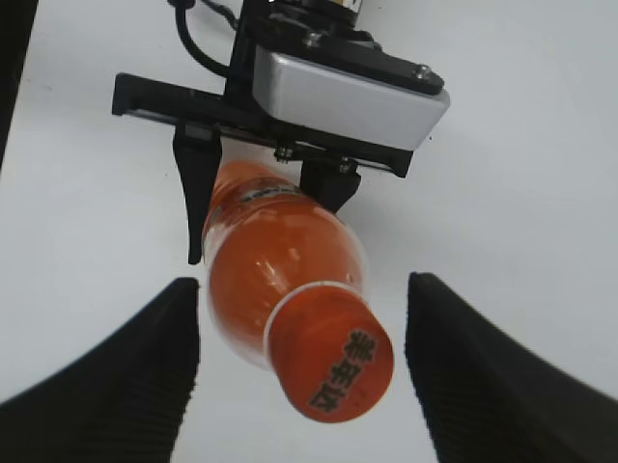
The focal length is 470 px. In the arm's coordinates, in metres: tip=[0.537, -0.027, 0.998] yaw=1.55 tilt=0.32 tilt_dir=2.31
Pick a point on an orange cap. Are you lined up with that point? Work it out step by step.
Orange cap: at (334, 367)
Going straight down, the gripper lands at: (306, 312)
Gap right in the image ≈ 0.004 m
Gap up in the image ≈ -0.010 m
Image right, in the arm's axes = (cos(yaw), sin(yaw)) = (cos(1.55), sin(1.55)) = (0.021, 1.000)
Image up, in the arm's axes = (-sin(yaw), cos(yaw)) = (-1.000, 0.021)
Move = gap right * image right + gap up * image up = 0.004 * (0.021, 1.000) + (-0.010) * (-1.000, 0.021) = (0.010, 0.004) m
Goal = tip + move = (0.537, -0.027) + (0.010, 0.004) = (0.547, -0.023) m
Distance to move = sqrt(0.010^2 + 0.004^2) = 0.011 m
Lined up (within 0.02 m)? 0.011 < 0.02, so yes
